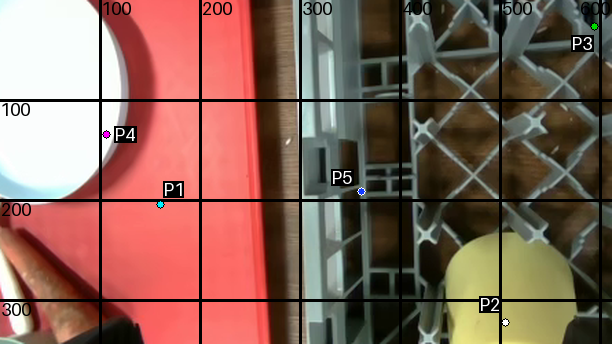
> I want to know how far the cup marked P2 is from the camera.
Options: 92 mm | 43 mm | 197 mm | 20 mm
197 mm
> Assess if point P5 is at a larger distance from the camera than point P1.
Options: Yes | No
No
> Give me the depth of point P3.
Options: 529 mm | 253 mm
253 mm
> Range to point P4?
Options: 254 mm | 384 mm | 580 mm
384 mm
